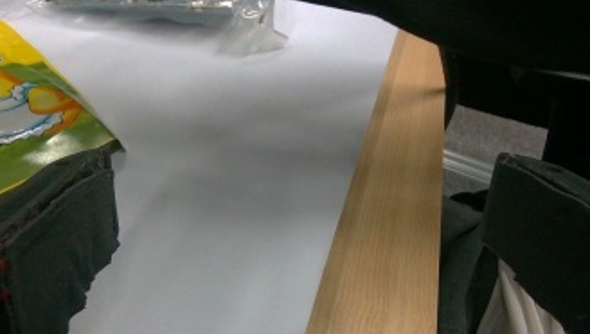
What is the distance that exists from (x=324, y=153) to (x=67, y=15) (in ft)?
0.826

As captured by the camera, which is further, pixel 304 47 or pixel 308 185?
pixel 304 47

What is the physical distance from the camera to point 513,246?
9.0cm

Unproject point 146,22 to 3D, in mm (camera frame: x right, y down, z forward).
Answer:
(-129, -126, 325)

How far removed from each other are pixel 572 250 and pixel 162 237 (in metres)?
0.150

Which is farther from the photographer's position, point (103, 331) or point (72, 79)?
point (72, 79)

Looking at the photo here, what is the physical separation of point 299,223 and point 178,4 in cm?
20.8

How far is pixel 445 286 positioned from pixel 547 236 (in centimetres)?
16.7

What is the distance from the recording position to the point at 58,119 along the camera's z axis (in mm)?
192

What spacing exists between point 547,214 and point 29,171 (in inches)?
7.49

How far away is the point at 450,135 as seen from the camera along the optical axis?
1330 millimetres

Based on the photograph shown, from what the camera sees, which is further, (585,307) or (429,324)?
(429,324)

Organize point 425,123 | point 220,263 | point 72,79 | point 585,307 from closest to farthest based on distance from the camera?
1. point 585,307
2. point 220,263
3. point 72,79
4. point 425,123

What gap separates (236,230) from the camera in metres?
0.187

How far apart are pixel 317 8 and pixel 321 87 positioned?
0.153 m

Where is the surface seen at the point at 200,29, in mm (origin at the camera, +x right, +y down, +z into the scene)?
(-83, -120, 330)

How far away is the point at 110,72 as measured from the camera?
0.864ft

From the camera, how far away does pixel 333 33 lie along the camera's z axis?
363mm

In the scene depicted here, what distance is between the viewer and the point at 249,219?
0.193 meters

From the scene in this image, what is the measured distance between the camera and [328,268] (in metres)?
0.202

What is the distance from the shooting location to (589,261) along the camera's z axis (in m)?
0.074

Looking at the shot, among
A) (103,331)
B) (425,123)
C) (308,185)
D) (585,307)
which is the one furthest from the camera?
(425,123)

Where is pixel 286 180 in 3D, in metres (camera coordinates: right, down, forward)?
(-0.005, 0.007, 0.217)
